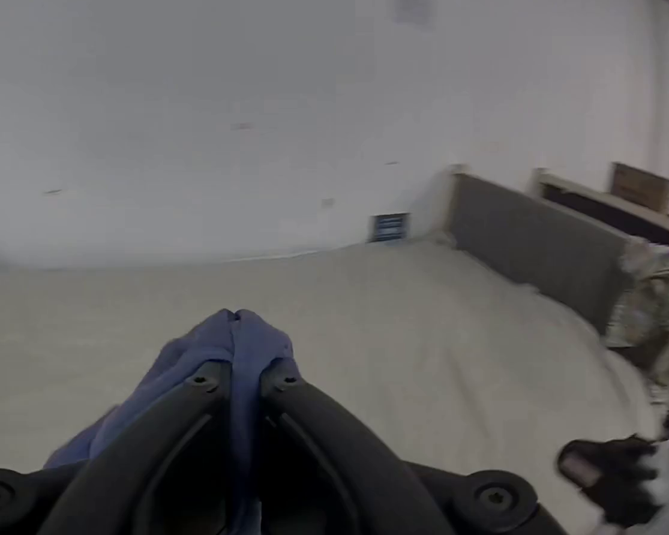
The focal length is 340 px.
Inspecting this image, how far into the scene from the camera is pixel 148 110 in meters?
0.85

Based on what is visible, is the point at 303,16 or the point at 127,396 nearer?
the point at 127,396

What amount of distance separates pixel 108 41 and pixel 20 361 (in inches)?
36.81

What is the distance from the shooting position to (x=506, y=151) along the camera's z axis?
1.62 m

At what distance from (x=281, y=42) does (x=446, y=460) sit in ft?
3.93

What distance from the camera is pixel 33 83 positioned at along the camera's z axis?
25.03 inches

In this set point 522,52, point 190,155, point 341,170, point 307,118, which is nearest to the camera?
point 190,155

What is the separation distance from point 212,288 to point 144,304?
0.701 feet

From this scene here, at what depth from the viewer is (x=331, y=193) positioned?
126.8 centimetres

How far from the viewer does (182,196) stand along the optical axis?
102.3 centimetres

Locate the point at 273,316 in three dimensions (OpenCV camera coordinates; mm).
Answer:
(-157, 131, 893)

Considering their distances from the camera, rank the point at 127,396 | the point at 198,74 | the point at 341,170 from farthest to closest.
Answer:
the point at 341,170
the point at 198,74
the point at 127,396

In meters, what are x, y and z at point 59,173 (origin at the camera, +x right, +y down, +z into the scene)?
(-0.855, -0.276, 0.801)

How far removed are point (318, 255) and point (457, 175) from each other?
711mm

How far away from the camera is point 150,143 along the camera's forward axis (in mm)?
902

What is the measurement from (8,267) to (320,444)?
4.430ft

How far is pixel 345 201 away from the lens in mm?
1313

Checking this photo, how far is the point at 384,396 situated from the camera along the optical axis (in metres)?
0.69

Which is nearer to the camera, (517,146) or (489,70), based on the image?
(489,70)

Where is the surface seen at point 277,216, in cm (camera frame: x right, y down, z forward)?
(-20.3, -18.4, 121.0)

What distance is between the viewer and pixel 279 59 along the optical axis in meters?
0.96

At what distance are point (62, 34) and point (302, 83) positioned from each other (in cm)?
81.3
